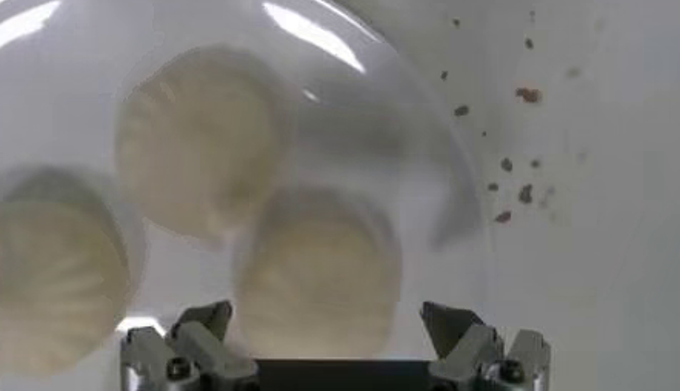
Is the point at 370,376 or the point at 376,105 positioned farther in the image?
the point at 376,105

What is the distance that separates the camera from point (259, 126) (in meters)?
0.257

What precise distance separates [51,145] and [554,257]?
0.278 m

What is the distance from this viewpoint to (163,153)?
0.250 m

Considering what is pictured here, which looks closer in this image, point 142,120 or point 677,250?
point 142,120

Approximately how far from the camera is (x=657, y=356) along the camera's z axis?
1.016ft

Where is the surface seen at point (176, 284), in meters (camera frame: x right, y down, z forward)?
(-0.085, 0.045, 0.253)

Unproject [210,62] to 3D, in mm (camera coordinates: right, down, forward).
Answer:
(-65, -67, 248)

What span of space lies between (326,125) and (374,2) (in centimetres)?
7.5

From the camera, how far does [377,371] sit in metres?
0.159

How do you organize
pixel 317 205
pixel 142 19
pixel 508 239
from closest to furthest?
pixel 142 19, pixel 317 205, pixel 508 239

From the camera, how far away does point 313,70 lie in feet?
0.830

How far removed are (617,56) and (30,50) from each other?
0.316 m

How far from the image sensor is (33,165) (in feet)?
0.778

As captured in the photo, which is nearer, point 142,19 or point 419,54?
point 142,19

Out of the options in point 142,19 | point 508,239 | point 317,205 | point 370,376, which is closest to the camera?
point 370,376

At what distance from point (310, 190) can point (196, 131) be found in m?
0.066

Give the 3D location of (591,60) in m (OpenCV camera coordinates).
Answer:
(0.144, -0.078, 0.300)

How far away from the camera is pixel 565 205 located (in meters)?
0.298

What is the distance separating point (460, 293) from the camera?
27.0 cm

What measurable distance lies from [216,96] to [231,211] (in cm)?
5.9

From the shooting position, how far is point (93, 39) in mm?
233

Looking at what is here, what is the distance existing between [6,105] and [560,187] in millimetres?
297
